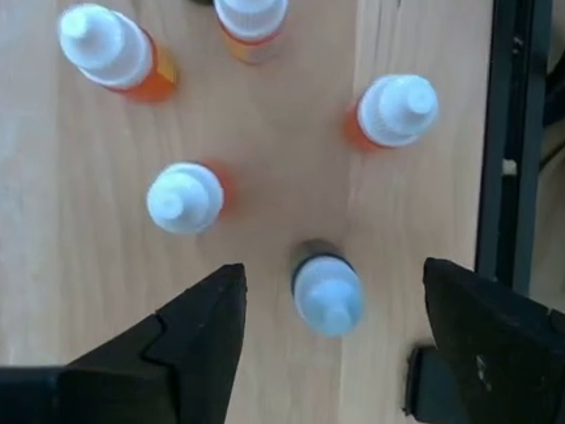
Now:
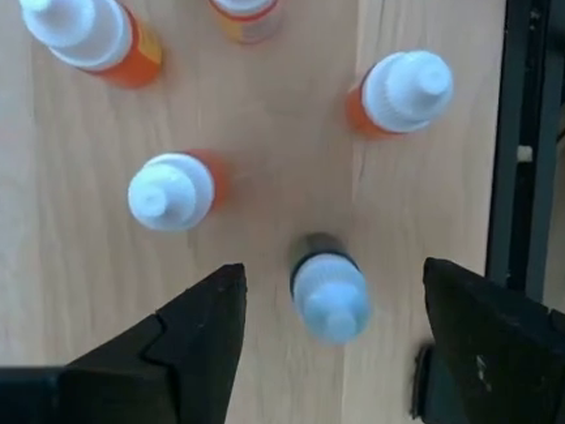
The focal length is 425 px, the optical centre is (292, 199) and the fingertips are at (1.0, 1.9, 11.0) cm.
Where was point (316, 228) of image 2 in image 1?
[314, 234]
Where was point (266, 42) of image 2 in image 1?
[271, 63]
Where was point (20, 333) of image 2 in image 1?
[38, 329]
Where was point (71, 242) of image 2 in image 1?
[88, 243]
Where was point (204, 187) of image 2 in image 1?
[215, 193]
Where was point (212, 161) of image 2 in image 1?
[220, 170]
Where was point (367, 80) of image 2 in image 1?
[362, 100]
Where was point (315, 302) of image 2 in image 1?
[314, 301]
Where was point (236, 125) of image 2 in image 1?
[243, 138]
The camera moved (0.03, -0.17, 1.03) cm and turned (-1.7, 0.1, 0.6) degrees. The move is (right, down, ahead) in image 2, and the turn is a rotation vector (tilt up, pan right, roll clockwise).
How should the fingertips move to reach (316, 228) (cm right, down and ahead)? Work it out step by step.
In image 1: (314, 234)
Lens distortion: small
Corrected for the turn = (314, 234) rotated by (1.7, -0.1, -0.6) degrees = (314, 221)
Parallax in y = 221 - 228 = -7 px, too small to triangulate
Depth ~ 12.8 cm
Right of the camera = (x - centre x) * depth / focal length = (316 - 292) * 12.8 / 425 = 0.7 cm
Down from the camera = (y - centre y) * depth / focal length = (228 - 199) * 12.8 / 425 = 0.9 cm
From the fingertips = (right, down, depth) - fingertips = (0.7, 0.9, 12.8) - (1.0, 1.9, 11.0) = (-0.3, -1.0, 1.8) cm
Is that point where the fingertips would close? no
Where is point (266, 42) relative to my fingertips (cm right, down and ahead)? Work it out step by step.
In image 1: (271, 63)
Lens distortion: small
Corrected for the turn = (271, 63) rotated by (1.7, -0.1, -0.6) degrees = (269, 49)
Parallax in y = 49 - 42 = 7 px, too small to triangulate
Depth ~ 12.1 cm
Right of the camera = (x - centre x) * depth / focal length = (266 - 292) * 12.1 / 425 = -0.7 cm
Down from the camera = (y - centre y) * depth / focal length = (42 - 199) * 12.1 / 425 = -4.5 cm
From the fingertips = (right, down, depth) - fingertips = (-0.7, -4.5, 12.1) - (1.0, 1.9, 11.0) = (-1.7, -6.4, 1.1) cm
Is that point where the fingertips would close? no
